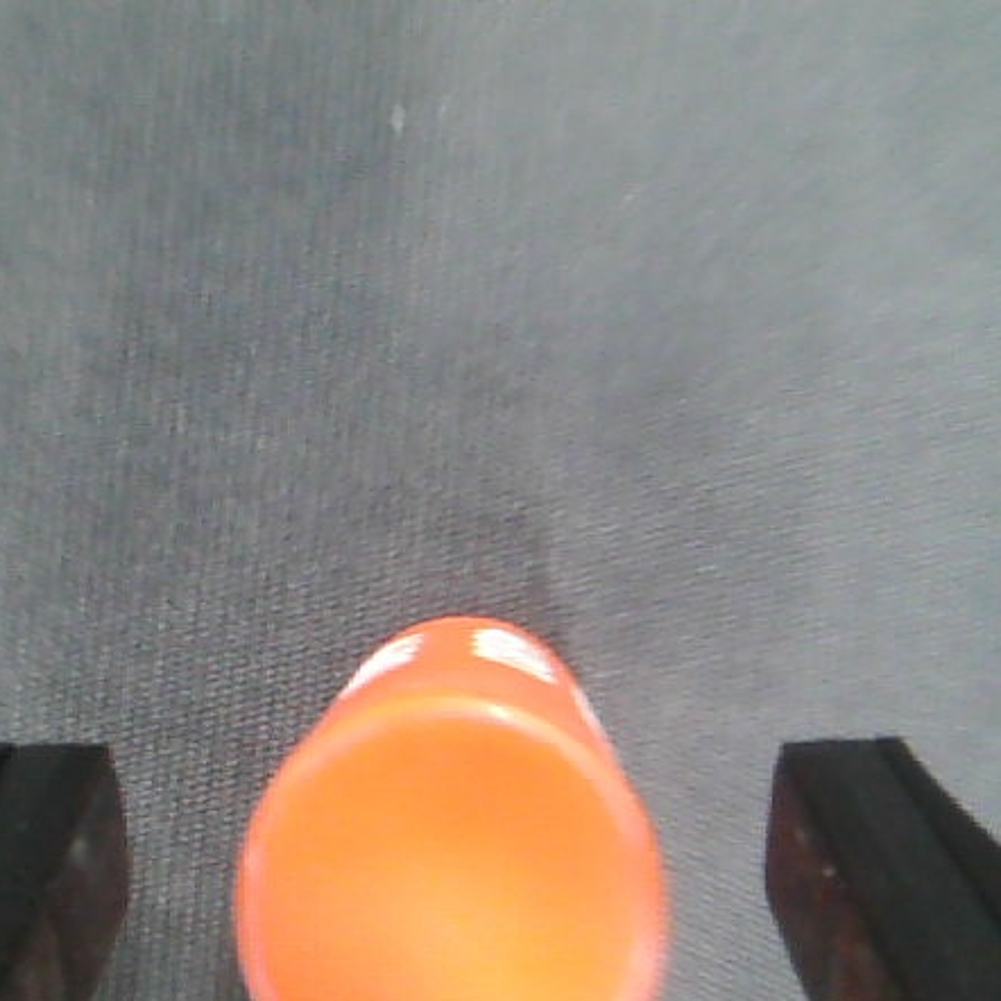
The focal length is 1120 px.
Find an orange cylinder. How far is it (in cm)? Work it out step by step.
Pixel: (451, 888)
Edge pixels: (243, 851), (657, 851)
Apparent size = 657 - 243 = 414 px
True size ≈ 4.4 cm
Depth = focal length · true size / apparent size = 1120 · 4.4 / 414 = 11.9 cm
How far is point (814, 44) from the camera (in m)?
0.190
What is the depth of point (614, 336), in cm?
19.1
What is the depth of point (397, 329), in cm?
19.4
